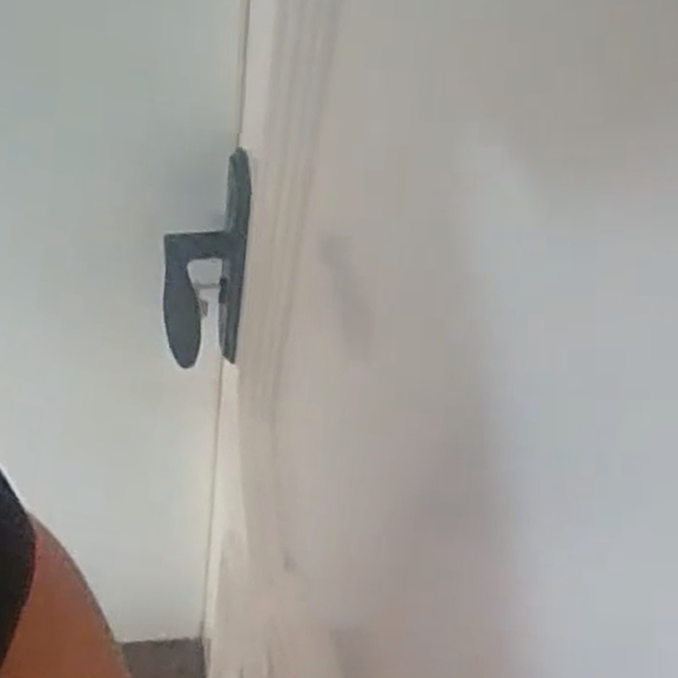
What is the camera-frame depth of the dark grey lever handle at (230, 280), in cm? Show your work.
Edge pixels: (243, 148), (223, 357)
True span across the line of sight ≈ 16.9 cm
Span in pixels = √((243 - 223)² + (357 - 148)²) = 210 px
Focal length ≈ 890 px
Distance from the camera = focal length · true span / span in pixels = 890 · 16.9 / 210 = 71.6 cm
